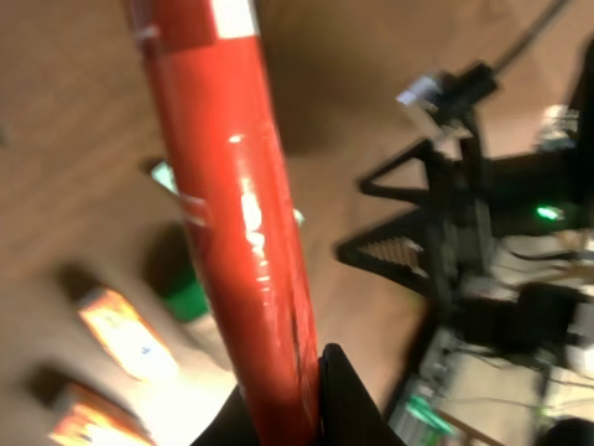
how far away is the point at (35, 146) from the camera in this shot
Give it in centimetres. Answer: 29.6 centimetres
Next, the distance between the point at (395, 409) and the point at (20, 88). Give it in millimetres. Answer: 501 millimetres
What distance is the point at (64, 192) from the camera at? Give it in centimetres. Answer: 30.5 centimetres
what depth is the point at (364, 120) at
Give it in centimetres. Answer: 49.6 centimetres
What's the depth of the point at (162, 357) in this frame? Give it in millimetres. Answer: 289 millimetres
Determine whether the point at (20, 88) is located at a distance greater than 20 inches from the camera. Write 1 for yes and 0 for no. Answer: 0
